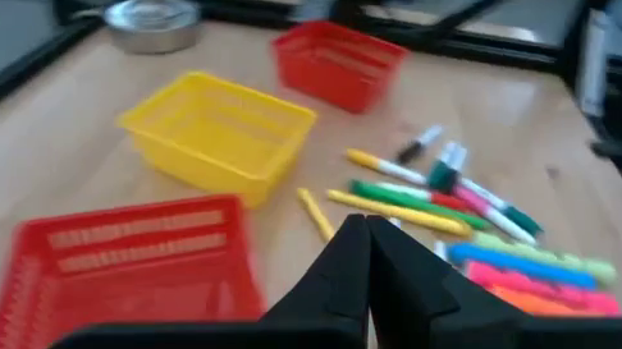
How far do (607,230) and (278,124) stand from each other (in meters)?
0.357

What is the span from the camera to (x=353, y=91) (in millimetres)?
507

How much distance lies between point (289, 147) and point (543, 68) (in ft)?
1.741

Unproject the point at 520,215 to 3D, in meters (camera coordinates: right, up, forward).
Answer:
(0.208, -0.041, 0.408)

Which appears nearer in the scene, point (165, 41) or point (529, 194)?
point (529, 194)

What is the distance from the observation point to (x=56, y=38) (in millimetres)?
593

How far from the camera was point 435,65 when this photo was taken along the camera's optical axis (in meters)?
0.668

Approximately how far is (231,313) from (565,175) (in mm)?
408

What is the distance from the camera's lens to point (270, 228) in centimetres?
38.4

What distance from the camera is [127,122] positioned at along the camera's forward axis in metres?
0.391

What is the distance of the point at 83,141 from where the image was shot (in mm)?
454

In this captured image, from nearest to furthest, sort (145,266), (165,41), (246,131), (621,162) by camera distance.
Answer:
(145,266) → (246,131) → (621,162) → (165,41)

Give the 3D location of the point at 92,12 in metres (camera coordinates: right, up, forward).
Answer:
(-0.348, 0.259, 0.655)

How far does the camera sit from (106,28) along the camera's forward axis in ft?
2.178

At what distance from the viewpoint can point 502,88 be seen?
2.066 feet

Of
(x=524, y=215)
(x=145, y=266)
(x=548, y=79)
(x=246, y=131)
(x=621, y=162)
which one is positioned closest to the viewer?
(x=145, y=266)

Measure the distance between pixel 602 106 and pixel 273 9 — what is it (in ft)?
1.943

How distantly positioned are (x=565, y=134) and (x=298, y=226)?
1.318 ft

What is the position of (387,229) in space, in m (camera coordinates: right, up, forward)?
(0.017, -0.013, 0.095)

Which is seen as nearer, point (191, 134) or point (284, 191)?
point (284, 191)

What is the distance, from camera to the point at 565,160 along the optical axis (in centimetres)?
50.3

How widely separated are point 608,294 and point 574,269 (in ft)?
0.100

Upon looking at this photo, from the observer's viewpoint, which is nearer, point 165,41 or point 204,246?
point 204,246
